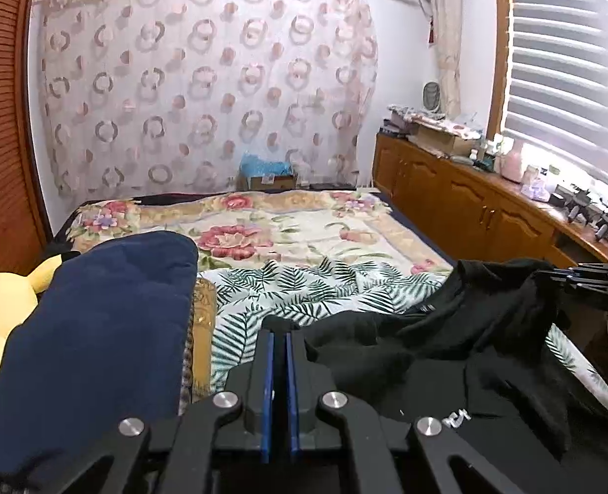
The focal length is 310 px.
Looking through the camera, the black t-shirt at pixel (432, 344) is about 29.7 centimeters away.
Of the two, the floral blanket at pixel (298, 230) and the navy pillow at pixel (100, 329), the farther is the floral blanket.
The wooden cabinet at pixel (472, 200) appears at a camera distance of 146.0 centimeters.
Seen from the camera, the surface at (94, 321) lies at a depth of 19.4 centimeters.
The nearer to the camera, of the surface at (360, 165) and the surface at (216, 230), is the surface at (216, 230).
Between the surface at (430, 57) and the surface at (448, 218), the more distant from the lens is the surface at (430, 57).
